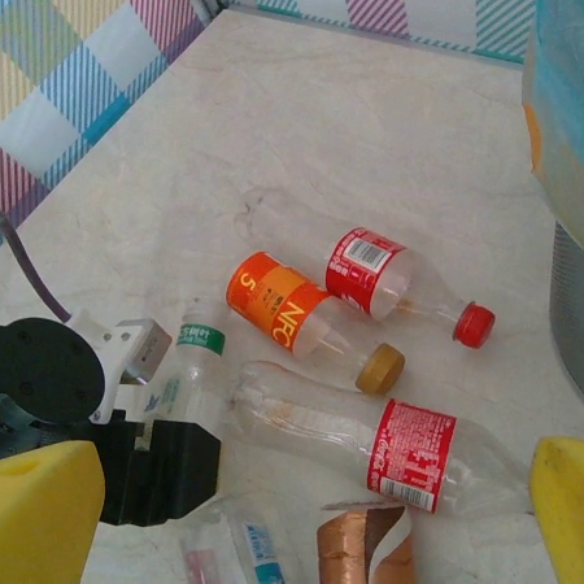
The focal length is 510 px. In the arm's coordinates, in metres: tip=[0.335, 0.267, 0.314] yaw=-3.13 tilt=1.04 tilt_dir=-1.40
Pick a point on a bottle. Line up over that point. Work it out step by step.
Bottle: at (386, 279)
Spot straight below the gripper: (433, 558)
Error right in the picture ≈ -0.008 m
Error up in the picture ≈ 0.181 m
Picture right, in the arm's axes = (cos(yaw), sin(yaw)) = (cos(-3.13), sin(-3.13)) = (-1.000, -0.012)
Picture up, in the arm's axes = (-sin(yaw), cos(yaw)) = (0.012, -1.000)
Move = error right × picture right + error up × picture up = -0.008 × (-1.000, -0.012) + 0.181 × (0.012, -1.000) = (0.010, -0.181) m
Target = tip + move = (0.335, 0.267) + (0.010, -0.181) = (0.345, 0.086) m
Length of the move = √(0.010² + (-0.181)²) = 0.181 m
Lined up already (within 0.02 m)? 0.181 ≥ 0.02, so no
